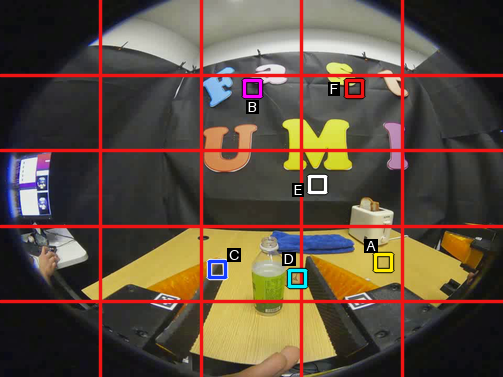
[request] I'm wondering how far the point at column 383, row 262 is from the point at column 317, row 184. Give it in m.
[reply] 0.485
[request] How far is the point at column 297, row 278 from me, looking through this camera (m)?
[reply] 0.360
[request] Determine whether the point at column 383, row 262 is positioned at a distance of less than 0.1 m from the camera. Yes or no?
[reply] No.
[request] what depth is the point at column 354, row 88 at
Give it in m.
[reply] 0.675
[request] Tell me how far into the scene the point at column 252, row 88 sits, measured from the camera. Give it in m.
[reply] 0.822
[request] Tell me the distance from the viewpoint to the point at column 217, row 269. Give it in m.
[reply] 0.125
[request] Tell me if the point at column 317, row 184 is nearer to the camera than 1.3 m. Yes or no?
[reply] Yes.
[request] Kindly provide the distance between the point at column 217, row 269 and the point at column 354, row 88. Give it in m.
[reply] 1.130
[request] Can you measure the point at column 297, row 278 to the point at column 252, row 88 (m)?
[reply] 1.050
